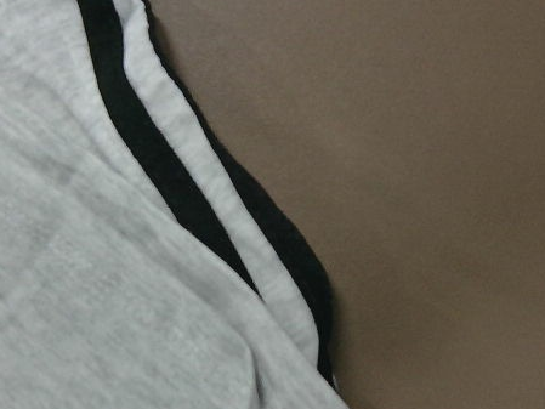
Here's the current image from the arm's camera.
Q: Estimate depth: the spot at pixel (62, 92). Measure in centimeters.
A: 16.8 cm
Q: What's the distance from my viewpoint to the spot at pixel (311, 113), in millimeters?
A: 167 mm
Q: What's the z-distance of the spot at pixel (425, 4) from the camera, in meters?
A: 0.167 m
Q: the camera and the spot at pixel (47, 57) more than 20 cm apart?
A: Nope
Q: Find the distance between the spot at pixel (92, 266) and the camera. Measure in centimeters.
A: 16.3 cm
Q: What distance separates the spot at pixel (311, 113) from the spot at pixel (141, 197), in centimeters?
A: 5.6 cm
